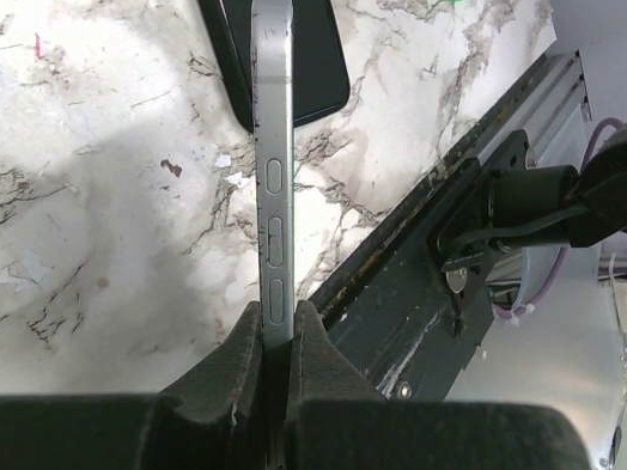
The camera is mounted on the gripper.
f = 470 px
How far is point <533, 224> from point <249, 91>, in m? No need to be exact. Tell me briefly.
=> Estimated: 0.24 meters.
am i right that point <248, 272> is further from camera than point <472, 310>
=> nope
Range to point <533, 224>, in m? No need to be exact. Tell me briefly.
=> Estimated at 0.34 meters.
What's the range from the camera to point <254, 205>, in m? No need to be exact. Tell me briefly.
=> 0.22 meters.
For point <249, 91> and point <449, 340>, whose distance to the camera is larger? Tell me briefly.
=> Looks like point <449, 340>.
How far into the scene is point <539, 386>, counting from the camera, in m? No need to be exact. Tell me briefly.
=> It's about 0.48 meters away.
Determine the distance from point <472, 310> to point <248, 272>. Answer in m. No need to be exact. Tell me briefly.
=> I'd say 0.22 meters.
